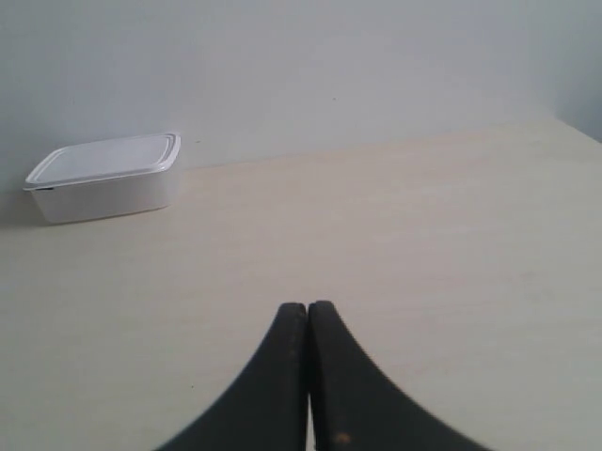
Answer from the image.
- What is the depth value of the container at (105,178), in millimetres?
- ~580 mm
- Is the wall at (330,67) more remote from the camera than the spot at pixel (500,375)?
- yes
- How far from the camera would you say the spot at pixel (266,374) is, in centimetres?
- ~8.2 cm
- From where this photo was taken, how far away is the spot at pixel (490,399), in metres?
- ~0.309 m
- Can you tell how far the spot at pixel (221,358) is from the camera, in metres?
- ~0.371 m
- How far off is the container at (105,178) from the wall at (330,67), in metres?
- ~0.333 m
